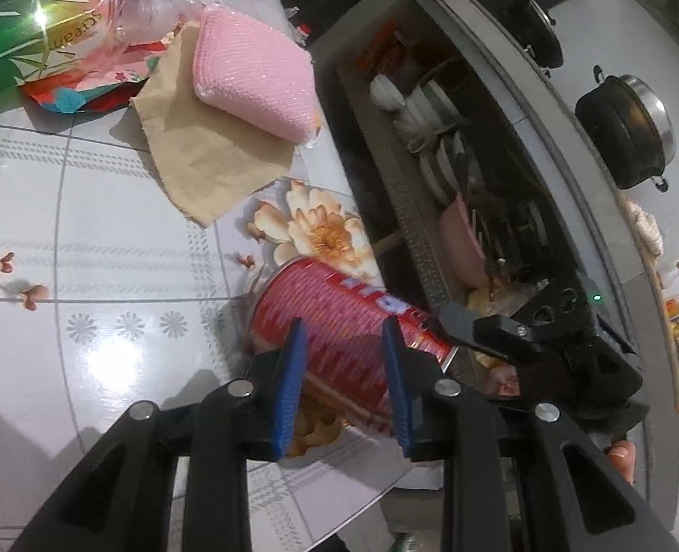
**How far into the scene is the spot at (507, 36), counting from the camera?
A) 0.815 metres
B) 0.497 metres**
B

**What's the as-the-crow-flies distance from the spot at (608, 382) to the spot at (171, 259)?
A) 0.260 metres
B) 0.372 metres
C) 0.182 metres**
A

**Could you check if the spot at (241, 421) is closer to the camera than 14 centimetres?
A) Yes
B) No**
A

